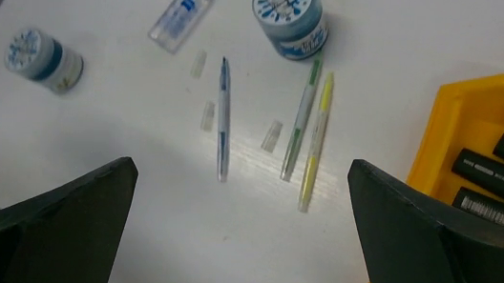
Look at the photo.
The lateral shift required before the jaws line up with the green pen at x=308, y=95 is 6 cm to the right.
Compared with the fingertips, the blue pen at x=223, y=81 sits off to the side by 3 cm to the left.
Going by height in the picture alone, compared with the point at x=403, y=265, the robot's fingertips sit higher.
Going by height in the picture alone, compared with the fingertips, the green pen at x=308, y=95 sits higher.
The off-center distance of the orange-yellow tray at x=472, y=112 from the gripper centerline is 19 cm to the right.
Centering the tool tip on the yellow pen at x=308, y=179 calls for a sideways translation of 6 cm to the right.
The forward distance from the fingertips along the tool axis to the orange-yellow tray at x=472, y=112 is 13 cm.
